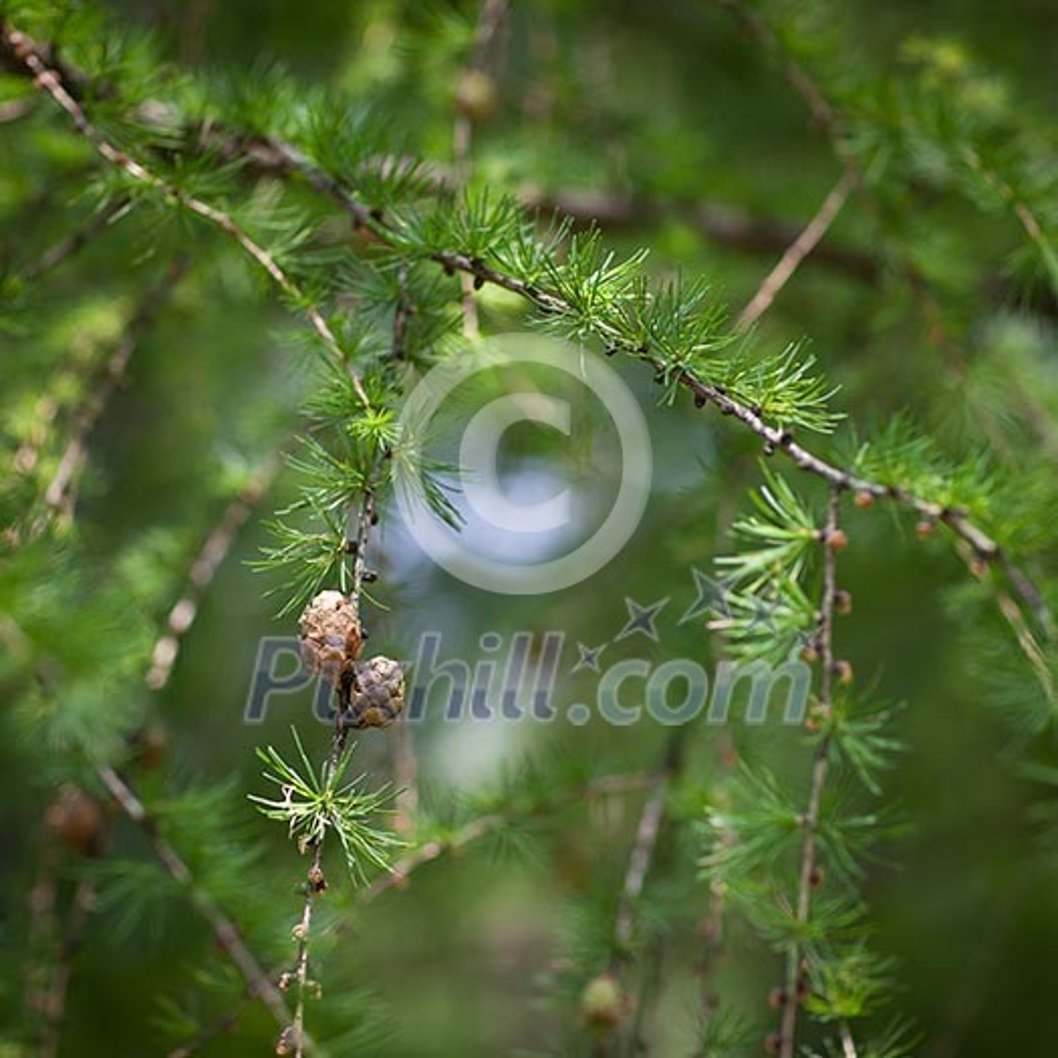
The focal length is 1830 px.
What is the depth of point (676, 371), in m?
0.535
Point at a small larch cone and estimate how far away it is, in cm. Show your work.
Position in the image: (329, 635)
Edges: (329, 680), (331, 591)
Size in pixels = √((331 - 329)² + (680 - 591)²) = 89 px
Real size ≈ 2.5 cm
Distance = focal length · real size / size in pixels = 1830 · 2.5 / 89 = 51.4 cm
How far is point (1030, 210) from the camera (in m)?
0.694
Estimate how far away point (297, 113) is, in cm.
66.7
